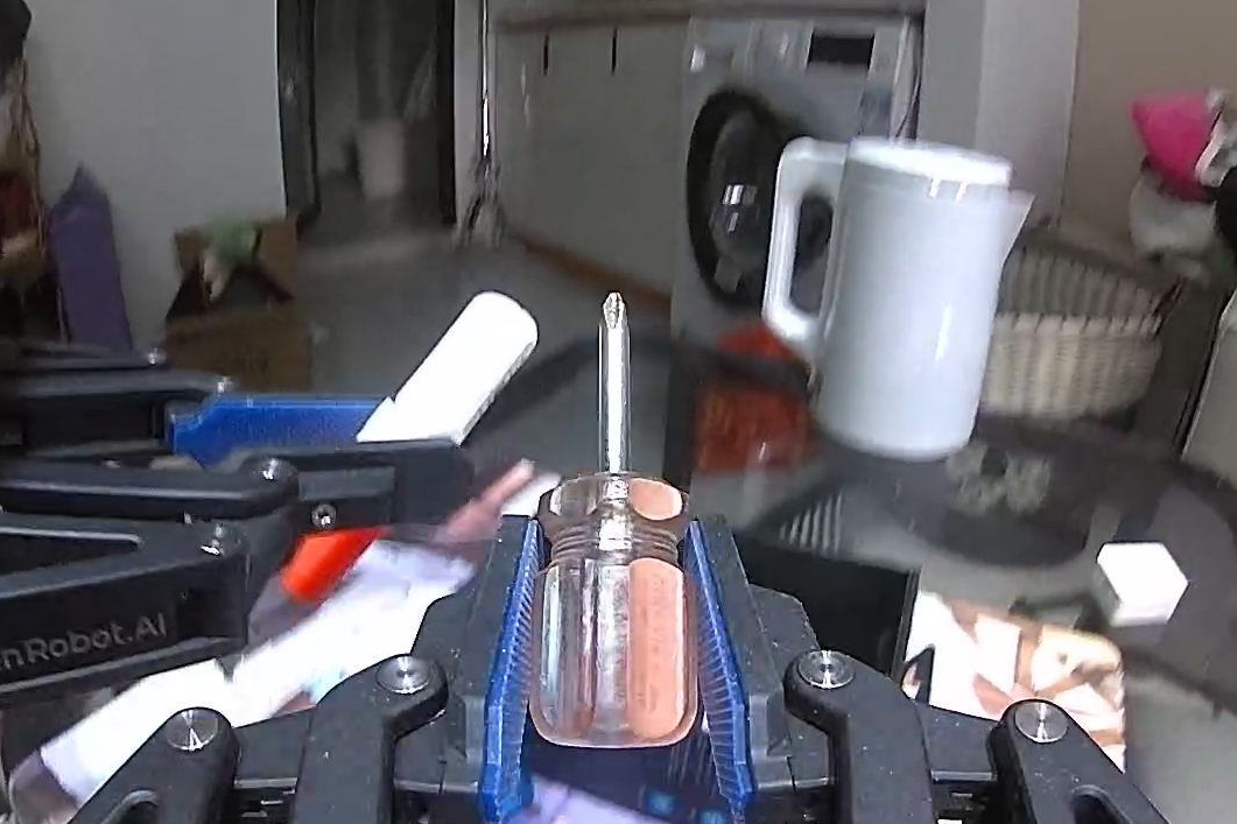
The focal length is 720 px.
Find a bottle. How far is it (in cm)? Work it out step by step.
Location: (456, 382)
Endpoints: (424, 359), (485, 413)
Apparent size = √((485 − 424)² + (413 − 359)²) = 81 px
Physical size ≈ 1.8 cm
Distance from the camera = focal length × physical size / apparent size = 720 × 1.8 / 81 = 16.0 cm
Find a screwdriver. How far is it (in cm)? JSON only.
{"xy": [613, 615], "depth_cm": 10.3}
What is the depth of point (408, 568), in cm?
38.9
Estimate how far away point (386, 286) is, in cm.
228.3
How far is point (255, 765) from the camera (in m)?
0.07
